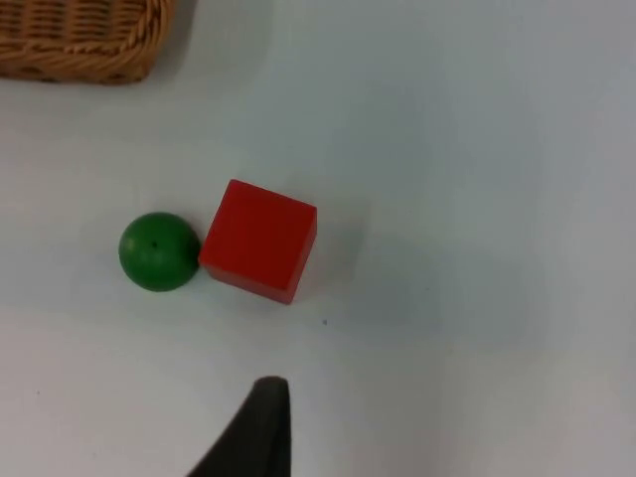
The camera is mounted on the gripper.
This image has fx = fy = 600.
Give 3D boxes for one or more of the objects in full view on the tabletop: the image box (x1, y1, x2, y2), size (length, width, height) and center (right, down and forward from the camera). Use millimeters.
- green ball: [118, 213, 201, 291]; [40, 40, 41]; [-87, 11, 343] mm

